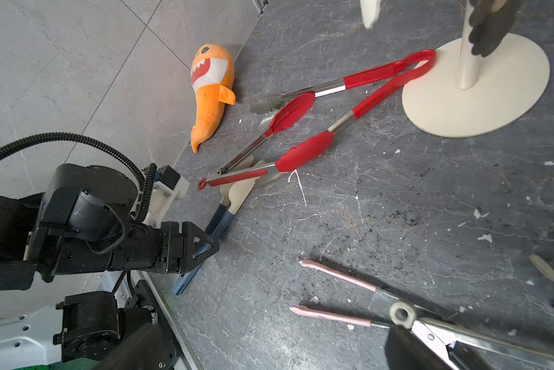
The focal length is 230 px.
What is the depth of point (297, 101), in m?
0.40
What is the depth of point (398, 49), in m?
0.36
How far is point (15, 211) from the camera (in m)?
0.21
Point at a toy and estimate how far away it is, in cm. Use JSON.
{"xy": [211, 76], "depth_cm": 50.1}
